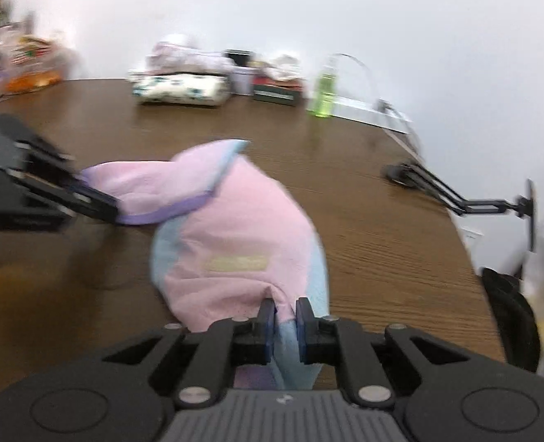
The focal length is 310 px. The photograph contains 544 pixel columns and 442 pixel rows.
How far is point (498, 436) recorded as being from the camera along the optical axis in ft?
0.11

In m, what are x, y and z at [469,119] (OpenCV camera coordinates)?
(0.484, -0.258, 0.618)

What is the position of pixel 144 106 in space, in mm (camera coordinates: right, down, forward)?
(-257, -230, 553)

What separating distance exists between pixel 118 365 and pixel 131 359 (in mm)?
11

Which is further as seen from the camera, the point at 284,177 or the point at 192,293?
the point at 284,177

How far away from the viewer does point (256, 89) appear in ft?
2.06

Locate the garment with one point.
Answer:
[237, 215]

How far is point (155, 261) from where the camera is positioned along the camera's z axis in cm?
24.2

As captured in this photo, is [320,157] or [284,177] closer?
[284,177]

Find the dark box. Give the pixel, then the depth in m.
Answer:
(278, 93), 0.623 m

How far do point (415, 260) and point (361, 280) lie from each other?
2.87 inches

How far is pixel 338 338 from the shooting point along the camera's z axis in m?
0.08

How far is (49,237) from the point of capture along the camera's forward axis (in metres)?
0.25

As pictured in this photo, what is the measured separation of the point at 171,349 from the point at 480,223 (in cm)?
92.6

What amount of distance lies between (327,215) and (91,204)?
0.777ft

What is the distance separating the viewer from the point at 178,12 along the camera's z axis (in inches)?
24.83

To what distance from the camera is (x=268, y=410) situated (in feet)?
0.17

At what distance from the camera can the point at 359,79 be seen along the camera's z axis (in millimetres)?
644

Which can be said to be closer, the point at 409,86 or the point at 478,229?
the point at 409,86
